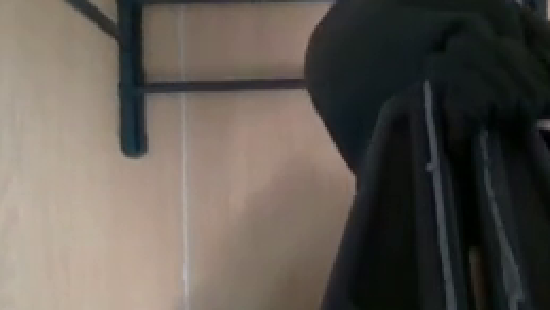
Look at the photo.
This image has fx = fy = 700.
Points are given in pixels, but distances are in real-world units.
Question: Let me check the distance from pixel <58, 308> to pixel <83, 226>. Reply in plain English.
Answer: Pixel <58, 308> and pixel <83, 226> sit about 0.15 metres from each other.

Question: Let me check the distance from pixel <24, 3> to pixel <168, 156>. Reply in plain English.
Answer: Pixel <24, 3> and pixel <168, 156> sit about 0.38 metres from each other.

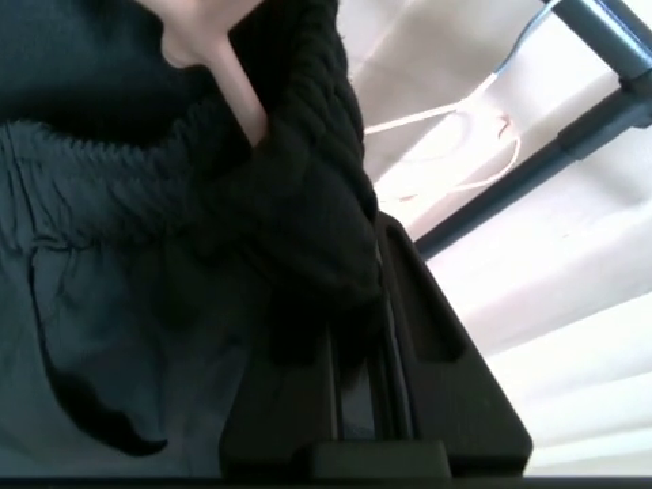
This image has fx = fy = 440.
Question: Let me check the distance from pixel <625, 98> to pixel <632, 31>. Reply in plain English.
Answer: Pixel <625, 98> and pixel <632, 31> sit about 0.04 metres from each other.

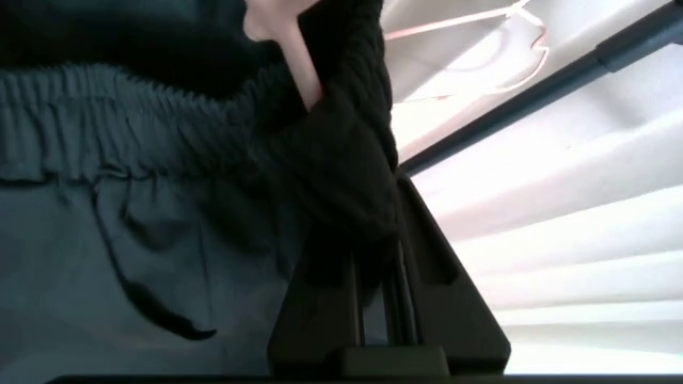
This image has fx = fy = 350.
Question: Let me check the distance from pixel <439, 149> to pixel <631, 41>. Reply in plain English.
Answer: Pixel <439, 149> and pixel <631, 41> sit about 0.17 metres from each other.

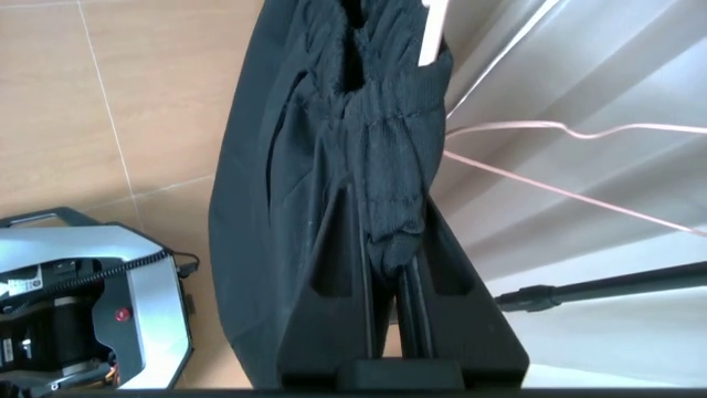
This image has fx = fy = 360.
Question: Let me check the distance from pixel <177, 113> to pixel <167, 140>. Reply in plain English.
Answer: Pixel <177, 113> and pixel <167, 140> sit about 0.11 metres from each other.

